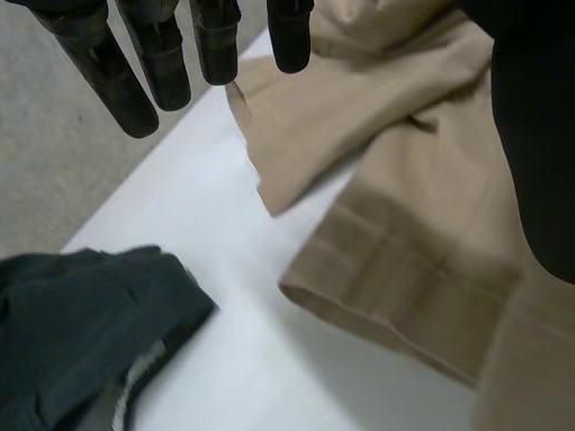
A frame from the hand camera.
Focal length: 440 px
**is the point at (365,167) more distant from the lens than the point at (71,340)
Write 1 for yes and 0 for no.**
0

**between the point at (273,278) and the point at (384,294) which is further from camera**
point at (273,278)

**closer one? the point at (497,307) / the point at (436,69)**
point at (497,307)

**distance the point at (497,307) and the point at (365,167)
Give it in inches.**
4.8

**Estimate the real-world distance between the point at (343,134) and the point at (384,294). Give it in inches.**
5.0

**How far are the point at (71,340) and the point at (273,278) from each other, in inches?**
6.1

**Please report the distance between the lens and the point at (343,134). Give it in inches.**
11.3

